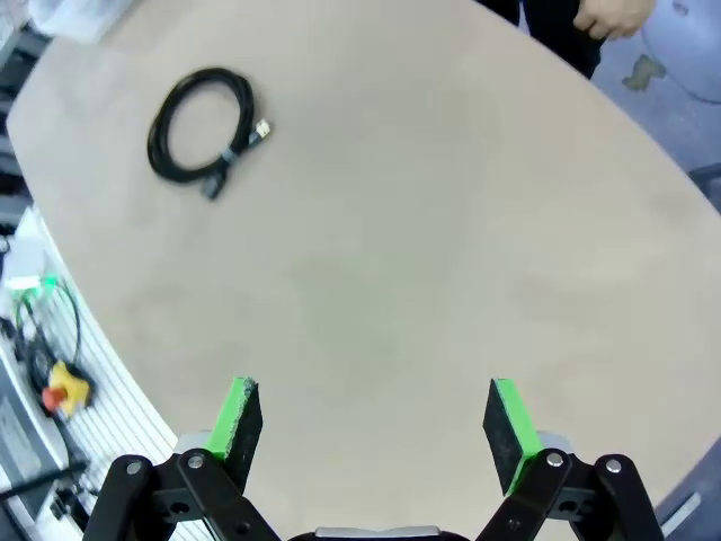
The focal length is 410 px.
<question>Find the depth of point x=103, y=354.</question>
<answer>25.5 inches.</answer>
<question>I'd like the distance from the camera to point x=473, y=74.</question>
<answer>13.9 inches.</answer>
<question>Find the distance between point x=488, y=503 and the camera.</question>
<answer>13.5 inches.</answer>
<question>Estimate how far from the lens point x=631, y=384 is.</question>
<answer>12.4 inches.</answer>
